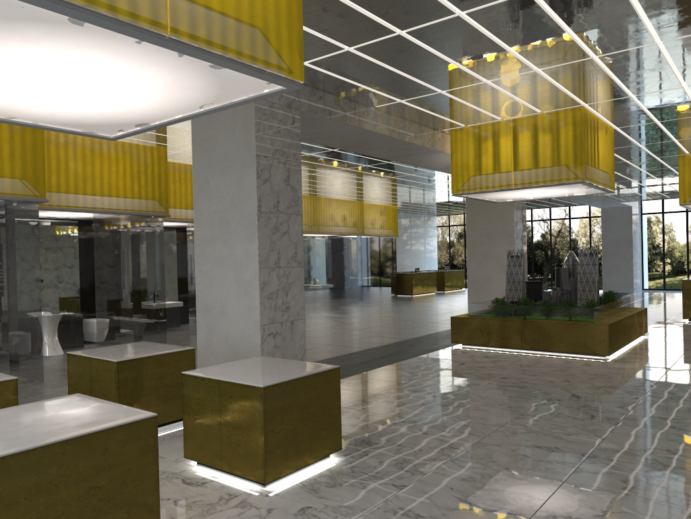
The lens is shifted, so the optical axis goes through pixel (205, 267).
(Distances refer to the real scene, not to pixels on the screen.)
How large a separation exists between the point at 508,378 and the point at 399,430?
4.72 meters

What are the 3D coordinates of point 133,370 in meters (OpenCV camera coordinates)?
(-1.04, 1.46, 8.21)

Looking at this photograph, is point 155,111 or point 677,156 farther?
point 677,156

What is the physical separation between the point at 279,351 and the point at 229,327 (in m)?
1.01

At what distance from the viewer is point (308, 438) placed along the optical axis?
673 cm

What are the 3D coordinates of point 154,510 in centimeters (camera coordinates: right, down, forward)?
(-46, 213, 507)

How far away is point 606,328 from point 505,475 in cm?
915

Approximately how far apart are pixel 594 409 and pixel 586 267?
325 inches

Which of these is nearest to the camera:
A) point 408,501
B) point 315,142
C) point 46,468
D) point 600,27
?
point 46,468

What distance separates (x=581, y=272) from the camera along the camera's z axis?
1590cm

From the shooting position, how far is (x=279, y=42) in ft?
17.2

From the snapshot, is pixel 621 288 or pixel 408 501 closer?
pixel 408 501

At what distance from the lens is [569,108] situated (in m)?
13.5

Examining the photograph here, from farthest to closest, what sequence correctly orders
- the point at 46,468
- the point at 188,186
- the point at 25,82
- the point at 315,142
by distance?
the point at 188,186
the point at 315,142
the point at 25,82
the point at 46,468

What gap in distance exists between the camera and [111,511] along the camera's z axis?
4747mm

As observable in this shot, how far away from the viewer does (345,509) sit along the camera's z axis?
573 cm

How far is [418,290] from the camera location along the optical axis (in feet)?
125

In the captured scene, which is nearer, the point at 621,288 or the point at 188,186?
the point at 188,186

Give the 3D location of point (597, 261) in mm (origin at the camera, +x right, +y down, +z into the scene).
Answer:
(10664, -174, 15667)

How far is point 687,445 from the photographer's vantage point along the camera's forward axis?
7370mm

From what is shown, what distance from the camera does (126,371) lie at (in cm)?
812

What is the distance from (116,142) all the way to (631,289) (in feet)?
117

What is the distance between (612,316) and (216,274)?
11268mm
